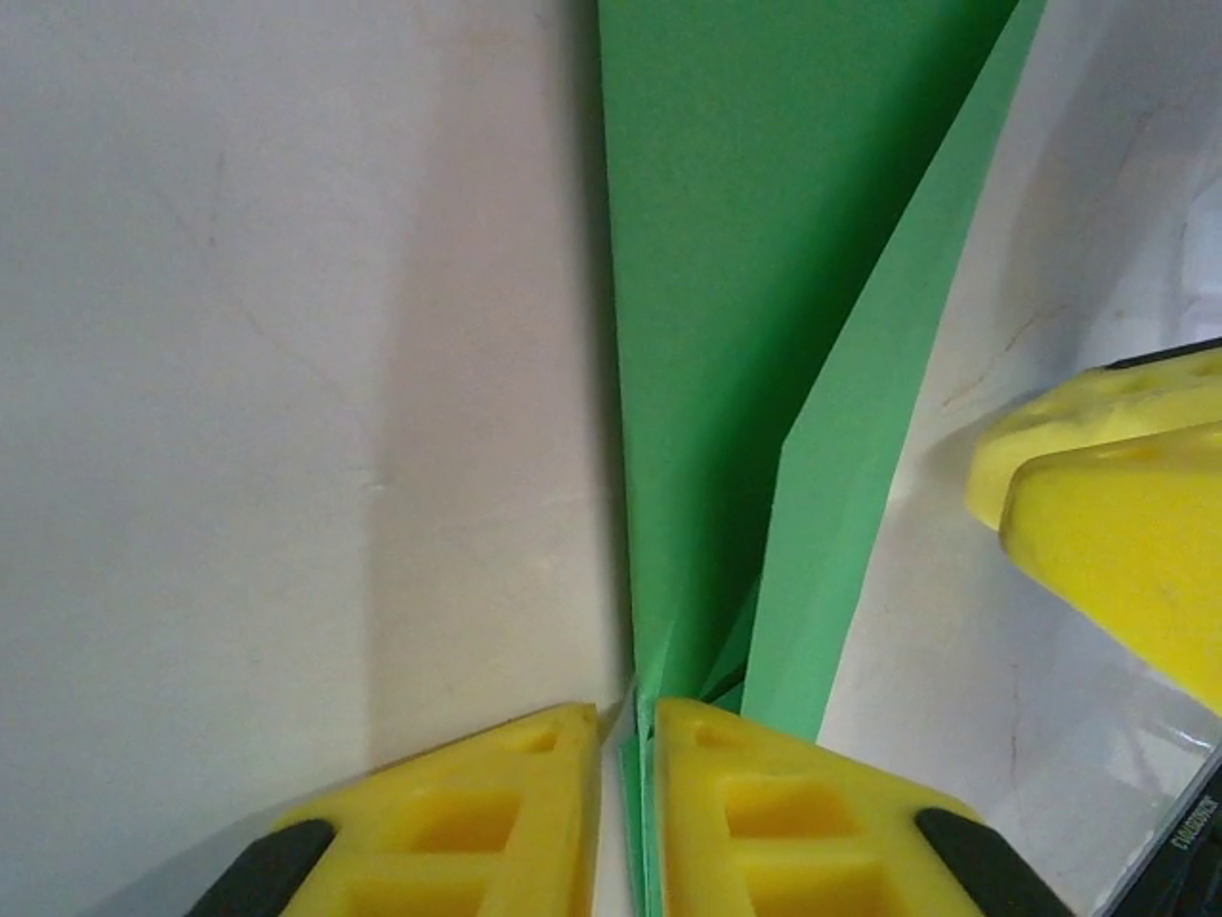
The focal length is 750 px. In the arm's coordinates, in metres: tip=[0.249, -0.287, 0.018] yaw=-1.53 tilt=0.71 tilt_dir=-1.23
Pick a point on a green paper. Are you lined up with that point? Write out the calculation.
Green paper: pixel (846, 440)
Going straight down, the gripper lands at: (616, 731)
Gap right in the image ≈ 0.037 m
Gap up in the image ≈ 0.034 m
Image right, in the arm's axes = (cos(yaw), sin(yaw)) = (cos(-1.53), sin(-1.53)) = (0.041, -0.999)
Image up, in the arm's axes = (-sin(yaw), cos(yaw)) = (0.999, 0.041)
Move = gap right × image right + gap up × image up = 0.037 × (0.041, -0.999) + 0.034 × (0.999, 0.041) = (0.035, -0.036) m
Goal = tip + move = (0.249, -0.287) + (0.035, -0.036) = (0.284, -0.323) m
Length of the move = √(0.035² + (-0.036)²) = 0.050 m
Lined up (within 0.02 m)? 0.050 ≥ 0.02, so no
